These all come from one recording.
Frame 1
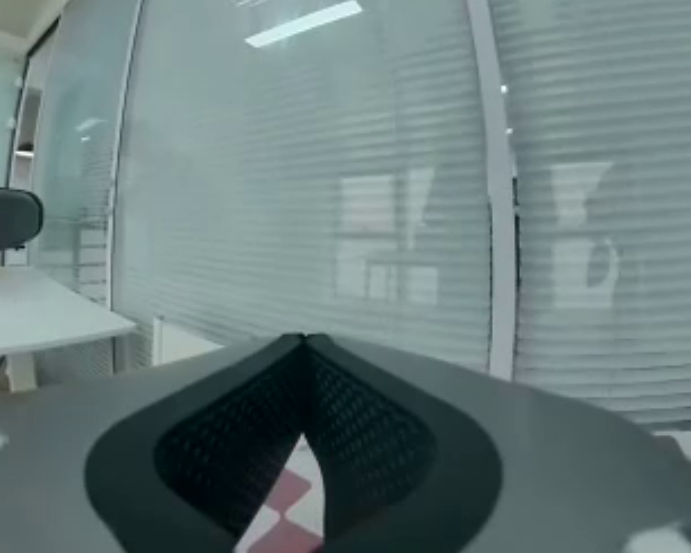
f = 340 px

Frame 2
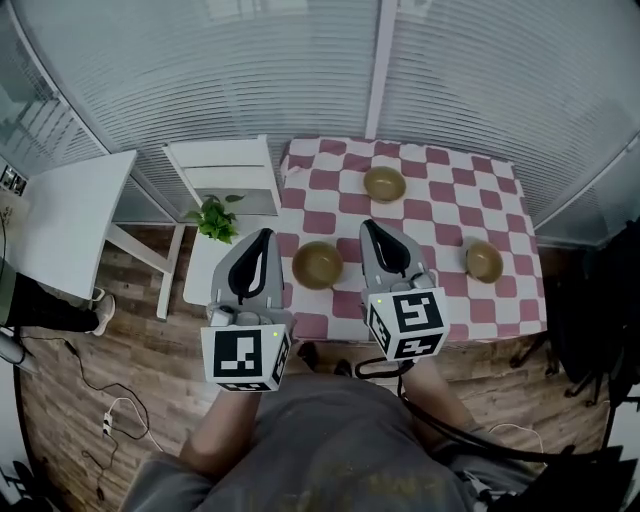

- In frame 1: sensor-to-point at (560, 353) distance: 46.9 centimeters
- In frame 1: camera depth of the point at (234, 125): 66.6 centimeters
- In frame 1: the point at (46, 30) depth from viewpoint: 134.6 centimeters
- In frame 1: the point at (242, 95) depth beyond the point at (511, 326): 16.7 centimeters
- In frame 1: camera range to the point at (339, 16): 52.0 centimeters
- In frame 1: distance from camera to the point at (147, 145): 81.6 centimeters
